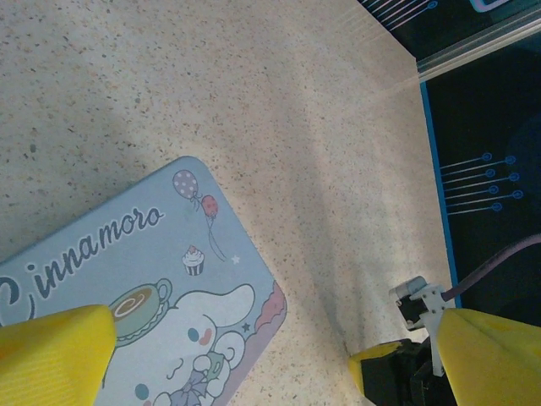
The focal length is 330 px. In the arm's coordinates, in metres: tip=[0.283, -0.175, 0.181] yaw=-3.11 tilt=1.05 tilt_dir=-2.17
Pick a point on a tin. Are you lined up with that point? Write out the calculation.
Tin: pixel (128, 280)
Where the gripper would land if it went straight down: (134, 315)
Offset right in the picture ≈ -0.006 m
Offset up in the picture ≈ 0.015 m
Picture right, in the arm's axes = (cos(yaw), sin(yaw)) = (cos(-3.11), sin(-3.11)) = (-1.000, -0.032)
Picture up, in the arm's axes = (-sin(yaw), cos(yaw)) = (0.032, -1.000)
Move = offset right · picture right + offset up · picture up = -0.006 · (-1.000, -0.032) + 0.015 · (0.032, -1.000) = (0.006, -0.015) m
New position = tip + move = (0.283, -0.175) + (0.006, -0.015) = (0.289, -0.190) m
Distance to move = √(0.006² + (-0.015)²) = 0.016 m
Lined up (within 0.02 m)? 0.016 < 0.02, so yes
